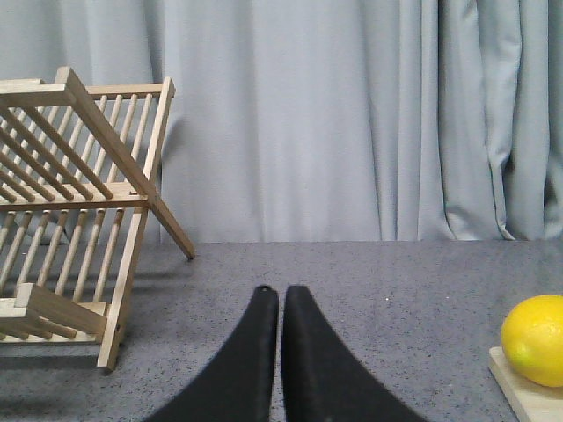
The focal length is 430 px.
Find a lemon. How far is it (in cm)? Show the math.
Location: (532, 327)
Edges: (531, 297), (531, 380)
Size in pixels = 380 - 297 = 83 px
Physical size ~ 6.3 cm
Distance = focal length * physical size / size in pixels = 430 * 6.3 / 83 = 32.6 cm
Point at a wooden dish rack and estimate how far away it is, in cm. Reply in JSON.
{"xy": [79, 167], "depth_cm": 43.3}
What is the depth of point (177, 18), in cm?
65.8
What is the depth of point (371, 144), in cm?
70.0
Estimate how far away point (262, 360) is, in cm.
7.8
